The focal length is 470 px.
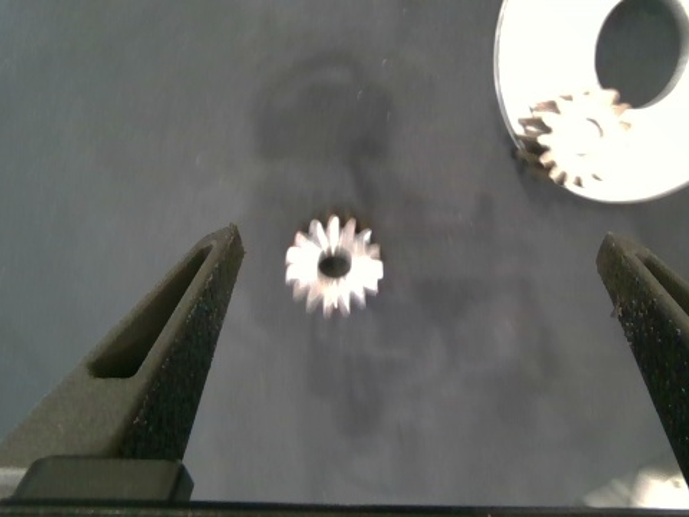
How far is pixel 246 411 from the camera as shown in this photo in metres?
0.253

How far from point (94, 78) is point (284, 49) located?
0.258 ft

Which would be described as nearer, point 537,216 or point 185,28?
point 185,28

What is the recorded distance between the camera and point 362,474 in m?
0.270

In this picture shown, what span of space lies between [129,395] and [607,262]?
0.360 feet

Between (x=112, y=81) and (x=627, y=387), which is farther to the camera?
(x=627, y=387)

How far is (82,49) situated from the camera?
0.638 feet

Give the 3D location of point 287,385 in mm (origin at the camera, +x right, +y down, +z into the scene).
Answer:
(-30, 67, 250)

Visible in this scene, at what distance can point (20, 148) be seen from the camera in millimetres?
205

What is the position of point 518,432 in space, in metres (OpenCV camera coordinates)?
(0.104, 0.104, 0.269)

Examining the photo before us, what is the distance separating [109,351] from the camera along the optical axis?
0.278ft

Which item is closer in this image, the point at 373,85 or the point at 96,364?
the point at 96,364

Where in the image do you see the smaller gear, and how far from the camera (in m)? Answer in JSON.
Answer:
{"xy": [335, 266], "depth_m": 0.211}

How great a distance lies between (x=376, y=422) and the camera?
0.855ft

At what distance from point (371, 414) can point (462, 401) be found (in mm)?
53

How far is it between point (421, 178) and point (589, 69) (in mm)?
89

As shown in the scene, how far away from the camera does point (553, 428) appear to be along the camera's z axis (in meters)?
0.270

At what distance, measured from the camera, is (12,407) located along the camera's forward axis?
24.2 cm
